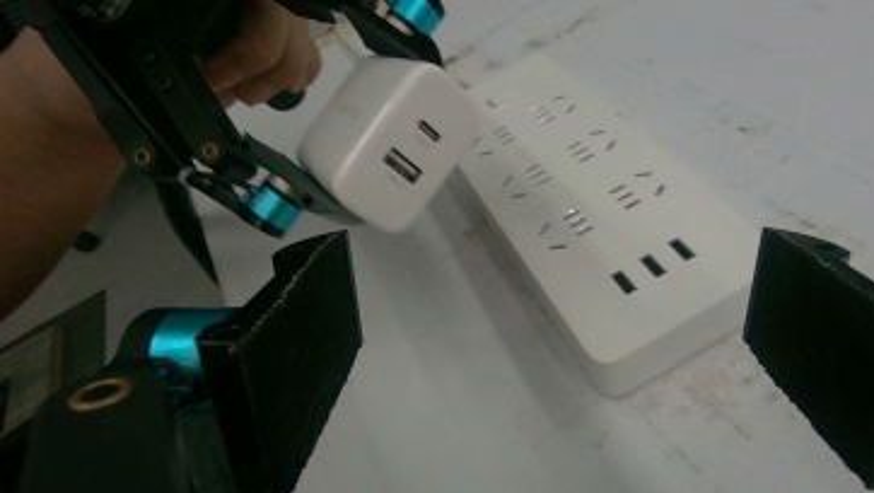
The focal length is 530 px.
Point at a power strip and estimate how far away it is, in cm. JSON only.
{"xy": [633, 247], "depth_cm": 22.3}
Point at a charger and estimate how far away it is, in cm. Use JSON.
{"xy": [389, 136], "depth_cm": 15.4}
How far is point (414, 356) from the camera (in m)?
0.257
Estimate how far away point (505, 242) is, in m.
0.255
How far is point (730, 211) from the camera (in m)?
0.220
